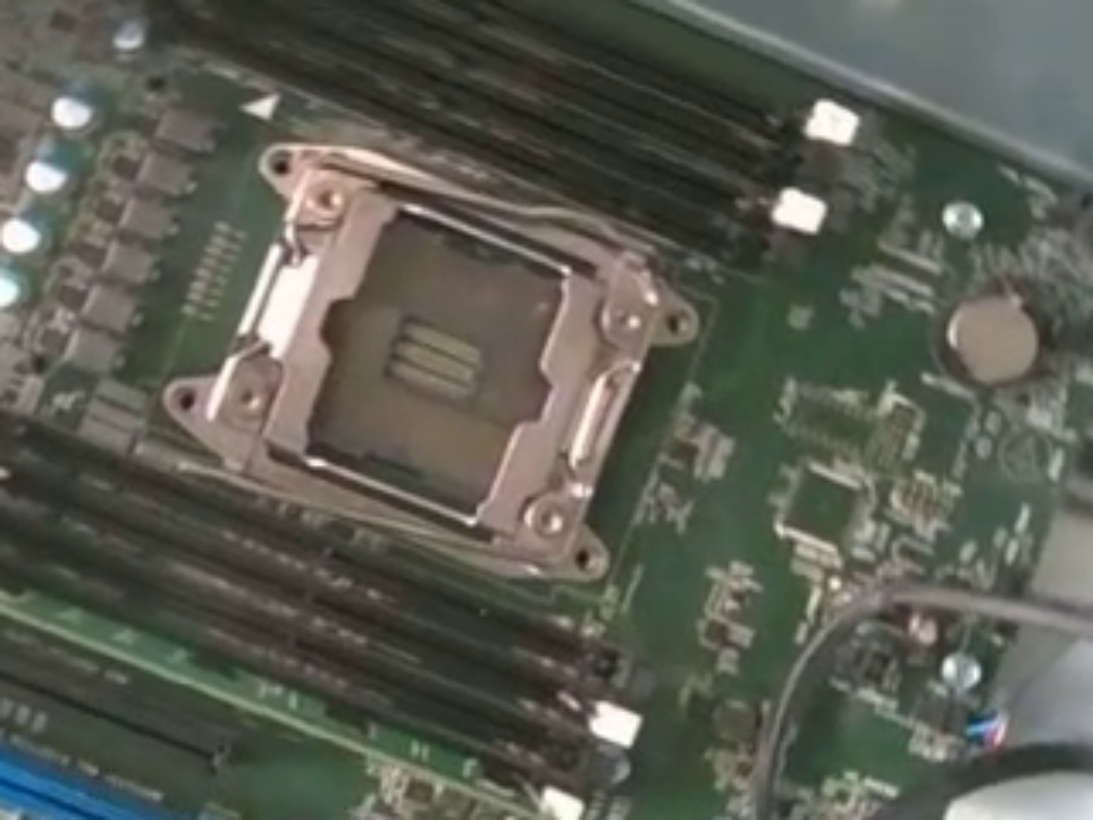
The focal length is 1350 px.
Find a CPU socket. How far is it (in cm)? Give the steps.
Pixel: (444, 341)
Opposite edges: (257, 289), (617, 425)
Span in pixels = √((617 − 257)² + (425 − 289)²) = 385 px
True span ≈ 8.4 cm
Depth = focal length × true span ÷ span in pixels = 1350 × 8.4 ÷ 385 = 29.5 cm
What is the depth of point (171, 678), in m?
0.261
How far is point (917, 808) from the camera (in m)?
0.280
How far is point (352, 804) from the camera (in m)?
0.292
